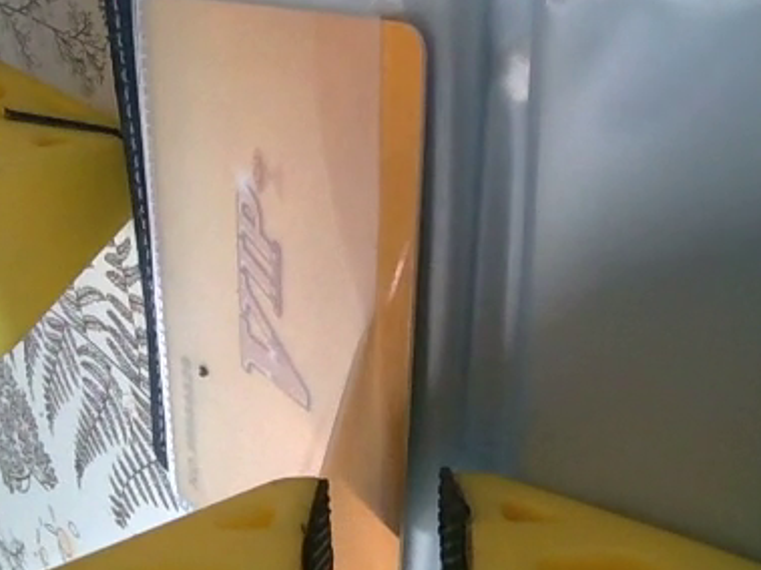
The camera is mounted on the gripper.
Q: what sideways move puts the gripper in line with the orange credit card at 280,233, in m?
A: Left 0.014 meters.
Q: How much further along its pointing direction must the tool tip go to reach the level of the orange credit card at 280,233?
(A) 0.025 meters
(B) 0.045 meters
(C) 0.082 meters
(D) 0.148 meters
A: A
